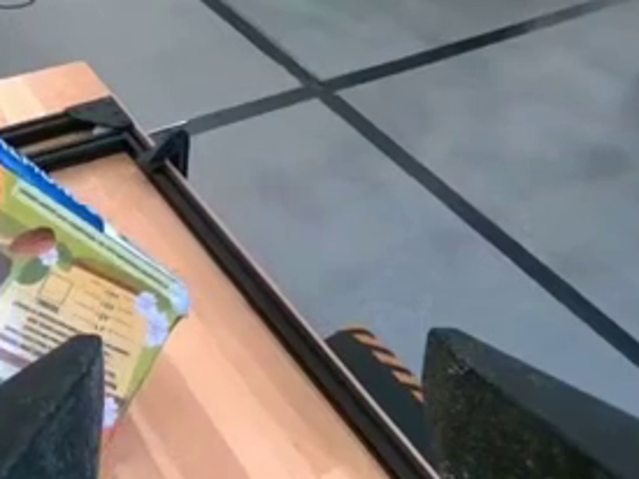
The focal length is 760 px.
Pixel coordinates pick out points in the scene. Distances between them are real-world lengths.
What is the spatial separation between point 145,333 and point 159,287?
0.03 meters

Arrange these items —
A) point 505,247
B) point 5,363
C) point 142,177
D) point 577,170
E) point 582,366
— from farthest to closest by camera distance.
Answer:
point 577,170
point 505,247
point 582,366
point 142,177
point 5,363

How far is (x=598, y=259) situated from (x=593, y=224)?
14.7 cm

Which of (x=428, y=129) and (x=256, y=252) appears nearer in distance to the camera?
(x=256, y=252)

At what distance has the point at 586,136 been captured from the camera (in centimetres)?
266.8

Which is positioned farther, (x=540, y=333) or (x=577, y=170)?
(x=577, y=170)

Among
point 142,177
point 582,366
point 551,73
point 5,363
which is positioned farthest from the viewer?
point 551,73

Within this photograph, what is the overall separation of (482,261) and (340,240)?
1.251 feet

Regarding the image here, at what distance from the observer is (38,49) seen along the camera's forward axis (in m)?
2.45

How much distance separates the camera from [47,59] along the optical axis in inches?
95.52

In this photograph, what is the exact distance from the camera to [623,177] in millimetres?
2528

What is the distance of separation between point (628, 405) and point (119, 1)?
7.033ft

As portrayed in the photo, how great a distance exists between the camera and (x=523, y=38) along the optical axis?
308.3 cm

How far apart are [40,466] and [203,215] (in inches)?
28.67

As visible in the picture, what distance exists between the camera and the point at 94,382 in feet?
0.30

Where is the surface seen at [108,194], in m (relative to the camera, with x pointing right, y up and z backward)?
(-0.231, 0.050, -0.800)

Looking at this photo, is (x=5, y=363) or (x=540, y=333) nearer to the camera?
(x=5, y=363)

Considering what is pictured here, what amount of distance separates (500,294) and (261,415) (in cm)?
149.0

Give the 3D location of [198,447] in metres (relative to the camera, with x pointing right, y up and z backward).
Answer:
(-0.100, -0.171, -0.612)

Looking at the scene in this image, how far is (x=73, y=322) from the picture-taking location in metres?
0.37

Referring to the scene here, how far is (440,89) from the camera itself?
2.72m

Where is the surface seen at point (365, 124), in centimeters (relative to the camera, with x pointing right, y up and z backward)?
(13.6, 36.8, -248.6)

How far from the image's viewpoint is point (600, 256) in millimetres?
2237
